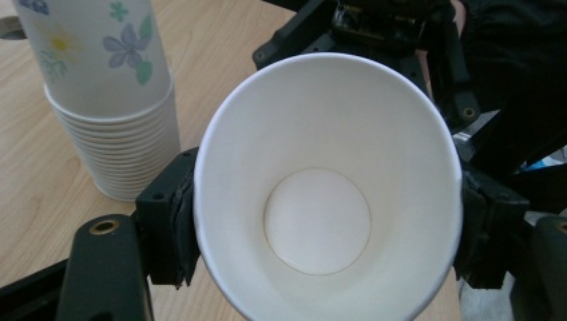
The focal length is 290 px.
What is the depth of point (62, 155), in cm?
24.8
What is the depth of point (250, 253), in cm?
9.4
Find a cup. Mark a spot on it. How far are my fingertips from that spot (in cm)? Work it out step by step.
Where the fingertips would meet: at (308, 179), depth ~ 11.4 cm
Cup: at (321, 134), depth ~ 11.1 cm
Ahead = object depth - fingertip depth = 11.1 - 11.4 = -0.3 cm
Right of the fingertips ~ 0.5 cm
Down from the fingertips ~ -1.7 cm
Straight-line distance = sqrt(ahead**2 + right**2 + down**2) = sqrt((-0.3)**2 + 0.5**2 + (-1.7)**2) = 1.8 cm
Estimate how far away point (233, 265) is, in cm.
8.0
